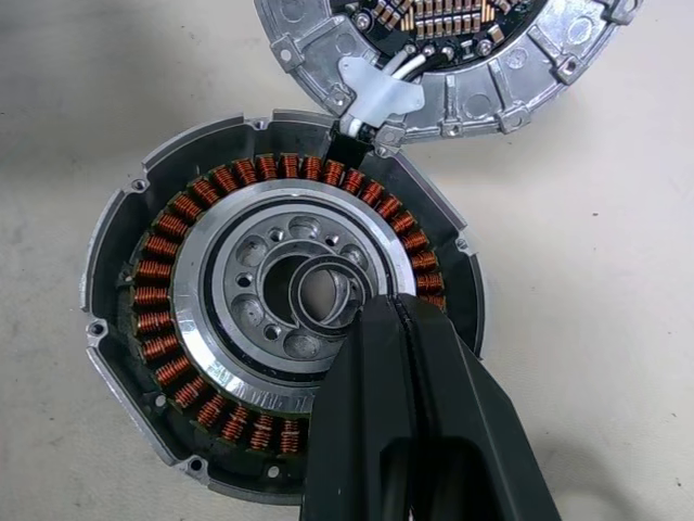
The distance from the camera to the motor housing seen at (283, 304) comes out to 4 inches.
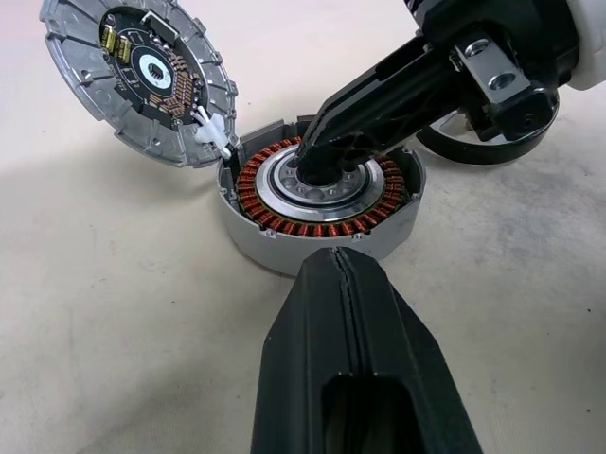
The distance from the camera to the lid seen at (143, 77) comes out to 6 inches.
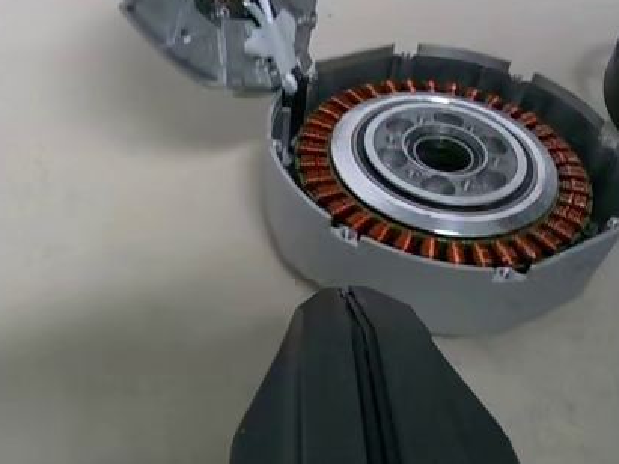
The distance from the camera to point (341, 258) comes out to 5 inches.
